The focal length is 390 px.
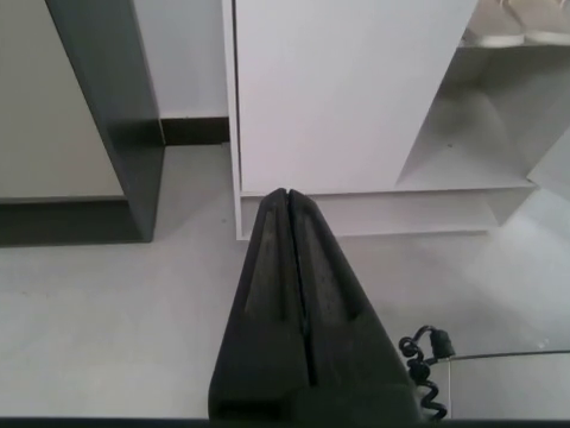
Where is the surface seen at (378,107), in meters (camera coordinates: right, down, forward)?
(0.119, -0.137, 0.512)

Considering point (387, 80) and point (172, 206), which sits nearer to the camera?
point (387, 80)

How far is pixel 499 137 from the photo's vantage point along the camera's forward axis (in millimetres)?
716

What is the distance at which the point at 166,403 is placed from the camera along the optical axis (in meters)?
0.555

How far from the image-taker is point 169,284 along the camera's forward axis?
66.6 cm

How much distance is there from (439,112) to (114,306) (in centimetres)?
68.3

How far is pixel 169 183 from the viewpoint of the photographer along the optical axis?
80.0cm

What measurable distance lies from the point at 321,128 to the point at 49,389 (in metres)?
0.554

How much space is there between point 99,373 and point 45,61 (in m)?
0.446

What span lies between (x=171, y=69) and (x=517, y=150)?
2.094 feet

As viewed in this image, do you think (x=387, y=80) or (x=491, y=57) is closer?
(x=387, y=80)

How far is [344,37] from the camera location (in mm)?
432

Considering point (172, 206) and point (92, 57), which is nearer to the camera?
point (92, 57)

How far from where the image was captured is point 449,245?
76.3 centimetres

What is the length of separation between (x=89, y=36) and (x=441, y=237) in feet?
2.224

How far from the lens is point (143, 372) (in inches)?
22.75

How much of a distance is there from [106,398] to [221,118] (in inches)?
22.29

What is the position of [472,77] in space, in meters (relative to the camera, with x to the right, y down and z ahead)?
(0.366, -0.267, 0.790)

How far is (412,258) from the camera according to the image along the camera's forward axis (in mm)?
738

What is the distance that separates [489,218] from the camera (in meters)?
0.765

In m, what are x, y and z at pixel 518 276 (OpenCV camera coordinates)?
(0.422, 0.114, 0.731)
